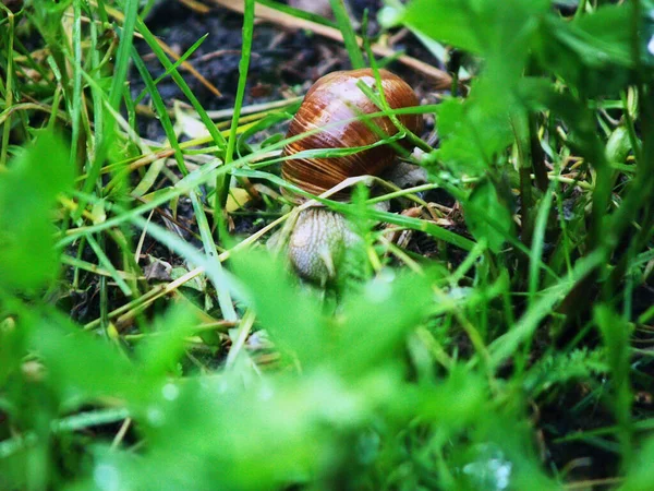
Q1. Who is nearer to the camera, pixel (24, 400) or the brown spiral shell at (348, 133)?
A1. pixel (24, 400)

Q2. How far is the brown spiral shell at (348, 133) located from the blade of grass at (193, 193)? (in centimeters) Leave out the unit.
A2. 5.5

Q3. The blade of grass at (193, 193) — depth? (in centimeters) Leave out the unit.
A3. 26.0

Q4. How far is pixel (520, 23) from where the picture was taken? (in centimeters) Leave out the unit.
A4. 17.1

Q5. dist pixel (24, 400) to pixel (589, 62)? (in centimeters) Leave out the unit.
A5. 12.3

Q6. What's the distance from my viewpoint to pixel (589, 62)? (in centimeters) Leave out the unit.
A6. 18.2

Q7. How far away does pixel (500, 8) sit from the point where this was shot? (in centimeters) Leave out the unit.
A7. 17.1

Q8. What's the as-the-crow-flies distance from pixel (520, 23) to pixel (500, 8)? (in centimeters) Leave out the unit.
A8. 0.4

